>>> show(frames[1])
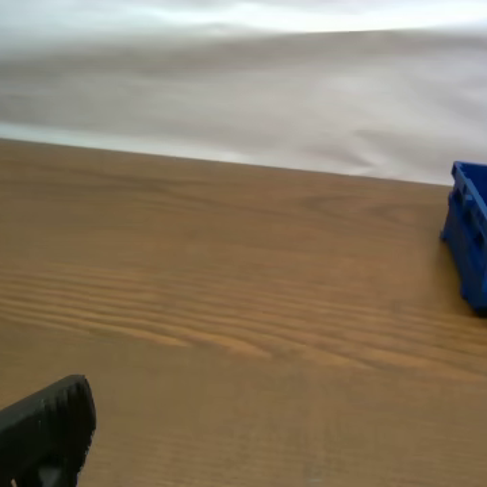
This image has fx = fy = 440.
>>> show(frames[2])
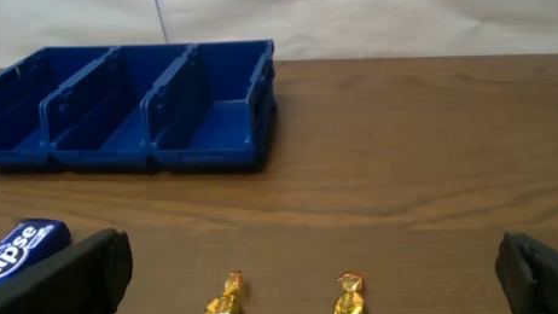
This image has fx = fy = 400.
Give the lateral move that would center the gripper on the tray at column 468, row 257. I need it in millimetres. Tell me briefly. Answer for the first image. I'd say 137 mm to the right.
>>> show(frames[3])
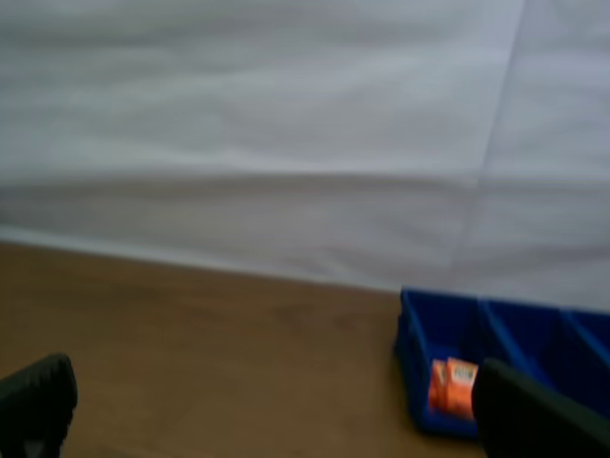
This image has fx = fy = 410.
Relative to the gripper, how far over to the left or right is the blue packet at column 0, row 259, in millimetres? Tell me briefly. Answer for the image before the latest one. Roughly 227 mm to the left.
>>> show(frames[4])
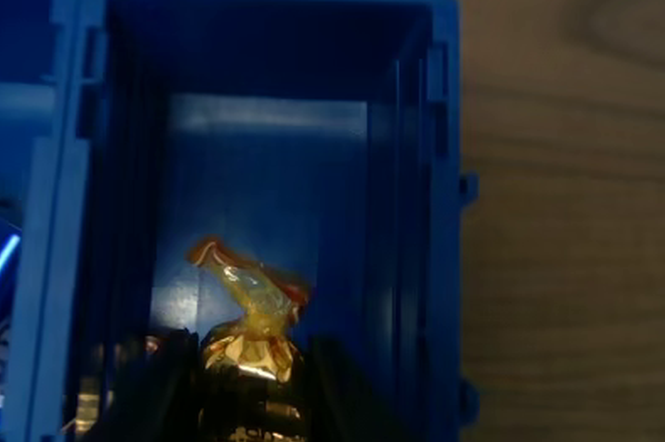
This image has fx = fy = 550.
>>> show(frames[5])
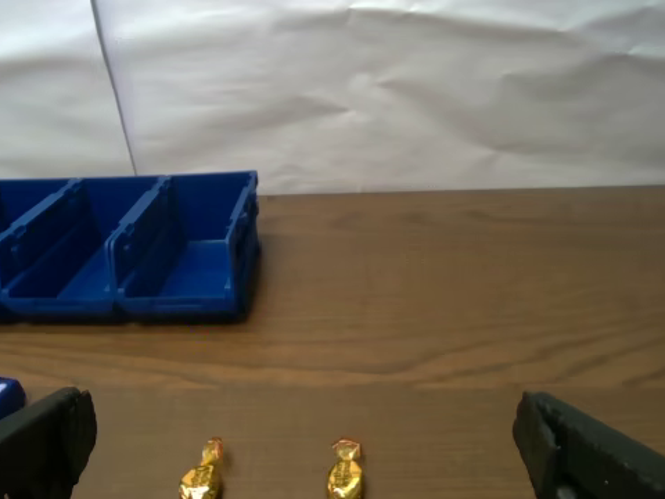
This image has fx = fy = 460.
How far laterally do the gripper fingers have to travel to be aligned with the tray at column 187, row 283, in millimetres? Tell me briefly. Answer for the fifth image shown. 123 mm to the left, more or less.
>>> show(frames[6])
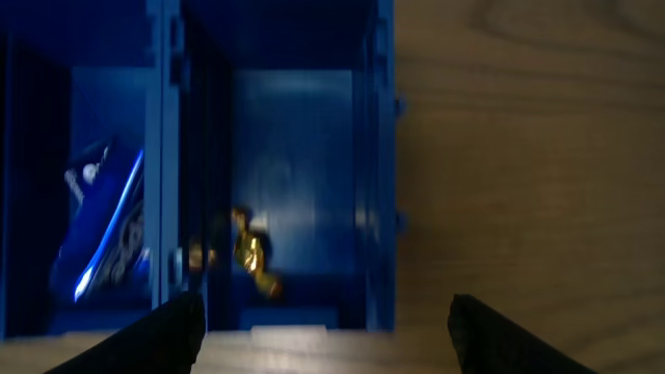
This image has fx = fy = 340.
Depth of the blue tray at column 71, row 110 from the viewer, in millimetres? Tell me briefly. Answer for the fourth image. About 145 mm.
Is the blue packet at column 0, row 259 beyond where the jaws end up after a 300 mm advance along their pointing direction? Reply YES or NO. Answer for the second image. NO
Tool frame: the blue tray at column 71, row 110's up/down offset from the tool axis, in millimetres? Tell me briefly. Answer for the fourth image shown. About 18 mm up.
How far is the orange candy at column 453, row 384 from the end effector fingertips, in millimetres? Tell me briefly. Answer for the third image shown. Around 402 mm to the orange candy at column 453, row 384.
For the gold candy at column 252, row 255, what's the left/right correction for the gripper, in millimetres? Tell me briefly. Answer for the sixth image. 52 mm to the left, more or less.
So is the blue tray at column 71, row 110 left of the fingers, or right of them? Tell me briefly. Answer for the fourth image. Left, I think.
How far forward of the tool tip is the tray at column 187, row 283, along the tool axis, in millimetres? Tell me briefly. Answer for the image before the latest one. The tray at column 187, row 283 is 296 mm ahead.
